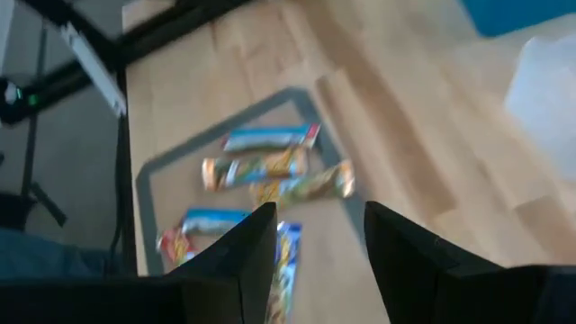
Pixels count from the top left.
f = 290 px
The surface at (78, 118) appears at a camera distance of 188.3 cm.
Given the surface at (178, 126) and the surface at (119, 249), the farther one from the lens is the surface at (178, 126).
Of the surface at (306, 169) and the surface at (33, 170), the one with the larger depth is the surface at (33, 170).
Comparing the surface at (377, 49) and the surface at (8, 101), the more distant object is the surface at (8, 101).
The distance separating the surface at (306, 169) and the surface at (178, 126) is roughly 23.0 cm.
